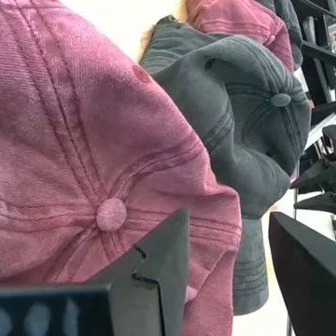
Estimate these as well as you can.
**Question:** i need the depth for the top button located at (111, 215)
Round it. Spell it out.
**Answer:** fourteen centimetres

